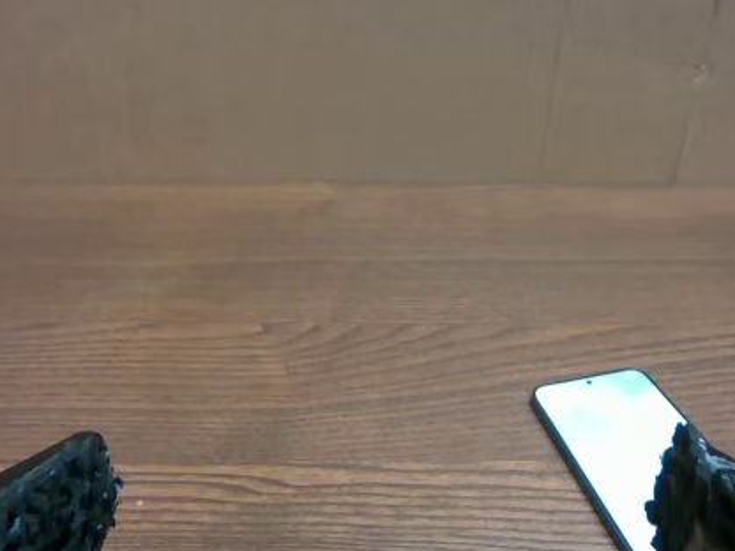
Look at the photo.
How much reach is still needed along the approach axis to get level with the phone at (608, 414)? Measure in cm. 17.9 cm.
Tell me which way, left or right, the TCP should go for the phone at (608, 414). Right.
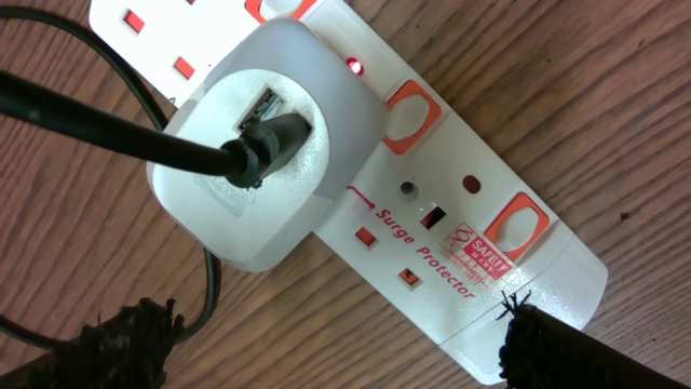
How much reach is still needed along the approach axis to get level with the power strip at (437, 225)? Measure in cm. 3.4 cm.
Tell me which way, left or right, the TCP should go for the white adapter at (282, 75). Left.
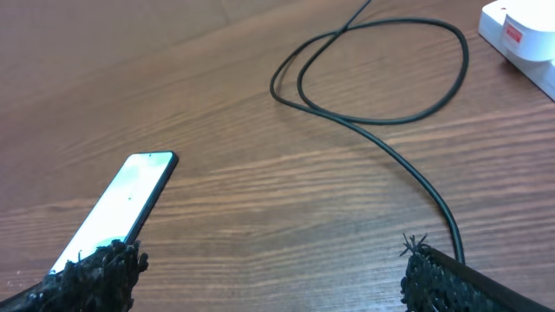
How much reach is still needed along the approach axis to get level with the white adapter at (517, 21)? Measure in cm. 15.4 cm.
Tell me which way, left or right, the TCP should go for the white adapter at (517, 21). Right.
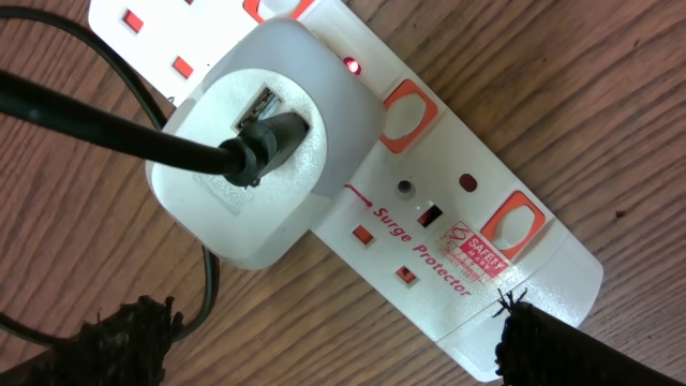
How much reach is still needed along the approach axis to get level with the white adapter at (280, 74)? Measure in cm. 1.5 cm.
Tell me which way, left or right, the TCP should go for the power strip at (440, 226). Right.
